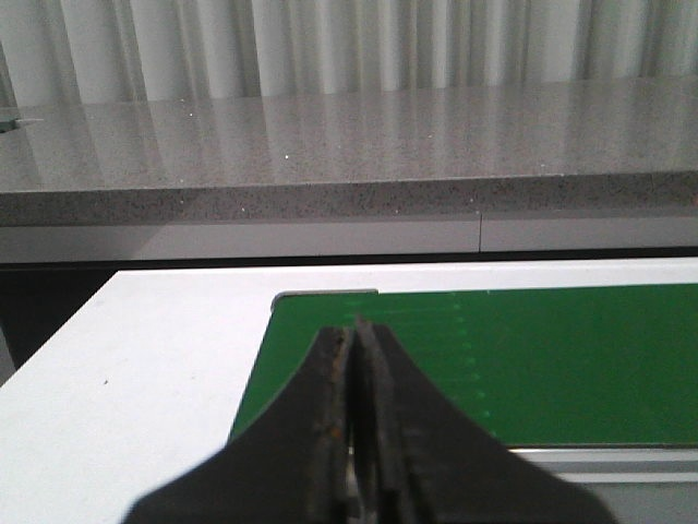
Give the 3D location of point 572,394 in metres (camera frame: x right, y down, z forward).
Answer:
(0.119, 0.084, 0.288)

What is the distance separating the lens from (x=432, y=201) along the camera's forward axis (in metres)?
0.563

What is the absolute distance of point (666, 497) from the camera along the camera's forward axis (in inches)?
10.32

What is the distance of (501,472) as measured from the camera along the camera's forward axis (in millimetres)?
65

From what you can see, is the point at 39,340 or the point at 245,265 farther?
the point at 39,340

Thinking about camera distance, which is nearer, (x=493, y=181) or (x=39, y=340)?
(x=493, y=181)

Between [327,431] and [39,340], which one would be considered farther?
[39,340]

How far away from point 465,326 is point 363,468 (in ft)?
0.854

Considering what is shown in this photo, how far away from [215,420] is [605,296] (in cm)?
28.9

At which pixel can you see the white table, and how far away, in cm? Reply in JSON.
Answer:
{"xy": [153, 361], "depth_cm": 45.3}

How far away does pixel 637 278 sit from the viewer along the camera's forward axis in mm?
532

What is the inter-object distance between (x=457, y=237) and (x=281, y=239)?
19.6cm

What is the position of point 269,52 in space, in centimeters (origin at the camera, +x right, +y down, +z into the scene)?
(-15.7, -36.4, 105.7)

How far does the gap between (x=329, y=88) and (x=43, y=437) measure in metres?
0.870

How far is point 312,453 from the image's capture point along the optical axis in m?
0.068

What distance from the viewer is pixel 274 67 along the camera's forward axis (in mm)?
1088

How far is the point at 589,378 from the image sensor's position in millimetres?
299

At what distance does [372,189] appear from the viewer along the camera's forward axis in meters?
0.562
